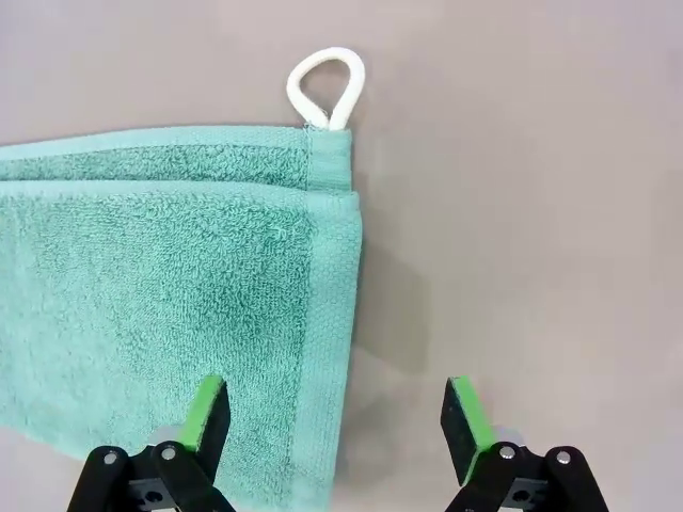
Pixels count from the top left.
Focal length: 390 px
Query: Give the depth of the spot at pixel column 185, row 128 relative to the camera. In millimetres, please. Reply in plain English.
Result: The spot at pixel column 185, row 128 has a depth from the camera of 133 millimetres.
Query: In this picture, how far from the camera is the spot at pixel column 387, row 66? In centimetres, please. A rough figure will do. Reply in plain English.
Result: The z-distance from the camera to the spot at pixel column 387, row 66 is 12 centimetres.
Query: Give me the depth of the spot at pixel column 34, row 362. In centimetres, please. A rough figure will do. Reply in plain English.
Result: The spot at pixel column 34, row 362 lies at roughly 17 centimetres from the camera.
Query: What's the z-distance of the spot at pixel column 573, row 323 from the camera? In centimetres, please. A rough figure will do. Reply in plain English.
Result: The distance from the camera to the spot at pixel column 573, row 323 is 15 centimetres.
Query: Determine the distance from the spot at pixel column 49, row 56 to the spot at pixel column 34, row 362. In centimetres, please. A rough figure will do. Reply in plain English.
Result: The vector from the spot at pixel column 49, row 56 to the spot at pixel column 34, row 362 has a length of 17 centimetres.
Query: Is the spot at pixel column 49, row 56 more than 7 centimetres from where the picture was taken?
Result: yes
